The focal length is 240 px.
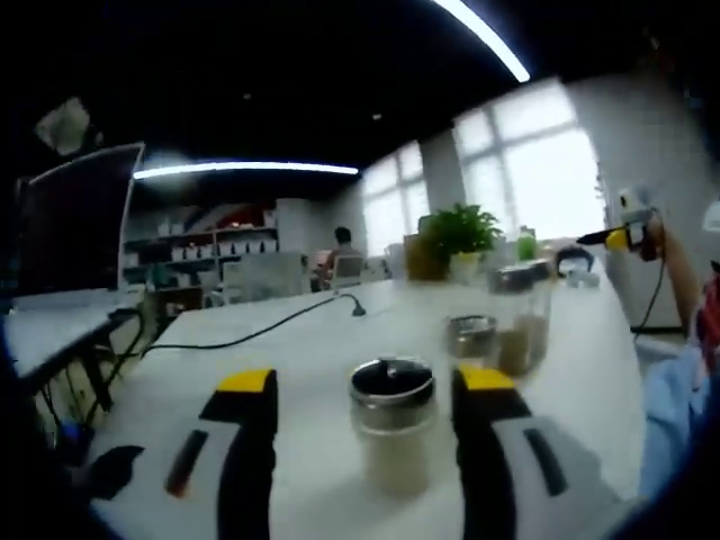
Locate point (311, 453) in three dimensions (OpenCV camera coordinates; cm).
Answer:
(-4.4, 14.7, 13.8)

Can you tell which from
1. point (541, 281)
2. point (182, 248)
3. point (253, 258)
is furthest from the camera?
point (182, 248)

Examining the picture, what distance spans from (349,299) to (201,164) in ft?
10.559

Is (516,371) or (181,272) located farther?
(181,272)

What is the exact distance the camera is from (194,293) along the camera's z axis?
12.452 feet

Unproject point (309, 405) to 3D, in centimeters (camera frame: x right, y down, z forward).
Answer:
(-6.0, 14.5, 21.2)

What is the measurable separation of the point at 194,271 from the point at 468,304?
501.0 centimetres

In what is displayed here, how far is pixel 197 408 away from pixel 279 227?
5159mm

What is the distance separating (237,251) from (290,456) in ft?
16.442

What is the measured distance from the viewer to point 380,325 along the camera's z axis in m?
0.497

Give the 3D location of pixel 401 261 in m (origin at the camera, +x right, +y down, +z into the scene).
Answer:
(0.193, -0.032, 1.319)

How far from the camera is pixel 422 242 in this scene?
1.187m

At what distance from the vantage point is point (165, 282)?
135.54 inches

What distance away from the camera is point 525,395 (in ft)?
0.540

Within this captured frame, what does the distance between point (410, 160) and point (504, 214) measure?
178.6cm

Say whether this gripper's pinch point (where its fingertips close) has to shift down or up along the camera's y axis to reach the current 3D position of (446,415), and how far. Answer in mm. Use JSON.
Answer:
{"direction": "down", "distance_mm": 82}

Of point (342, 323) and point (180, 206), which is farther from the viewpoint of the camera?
point (180, 206)

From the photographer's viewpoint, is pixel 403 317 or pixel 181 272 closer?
pixel 403 317

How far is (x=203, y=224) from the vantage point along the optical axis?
4.015 metres

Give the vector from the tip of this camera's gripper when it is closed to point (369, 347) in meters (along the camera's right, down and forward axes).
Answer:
(0.007, 0.083, 0.253)

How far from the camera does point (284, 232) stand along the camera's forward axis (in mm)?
4978

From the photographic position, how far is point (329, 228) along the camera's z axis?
5.683 meters

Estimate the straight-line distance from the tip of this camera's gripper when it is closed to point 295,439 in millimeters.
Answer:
119

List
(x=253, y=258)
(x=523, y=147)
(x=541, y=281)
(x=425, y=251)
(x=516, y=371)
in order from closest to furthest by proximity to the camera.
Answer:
(x=516, y=371)
(x=541, y=281)
(x=425, y=251)
(x=253, y=258)
(x=523, y=147)

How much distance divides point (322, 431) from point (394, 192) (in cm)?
393.5

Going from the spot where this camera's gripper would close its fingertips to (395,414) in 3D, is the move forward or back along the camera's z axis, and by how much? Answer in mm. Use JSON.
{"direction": "back", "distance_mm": 36}

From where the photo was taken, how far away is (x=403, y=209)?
3694 mm
